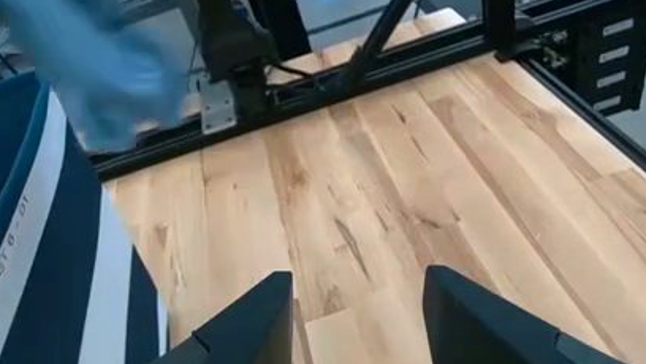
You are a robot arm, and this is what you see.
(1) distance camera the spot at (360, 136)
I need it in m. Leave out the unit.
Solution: 0.68
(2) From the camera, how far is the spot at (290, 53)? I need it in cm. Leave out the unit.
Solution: 122
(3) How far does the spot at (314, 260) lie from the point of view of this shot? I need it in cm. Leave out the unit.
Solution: 53
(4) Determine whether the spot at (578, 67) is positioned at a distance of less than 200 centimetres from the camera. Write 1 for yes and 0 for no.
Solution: 1
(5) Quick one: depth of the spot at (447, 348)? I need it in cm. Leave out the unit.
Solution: 9
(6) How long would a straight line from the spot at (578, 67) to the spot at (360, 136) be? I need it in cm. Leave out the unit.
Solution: 38
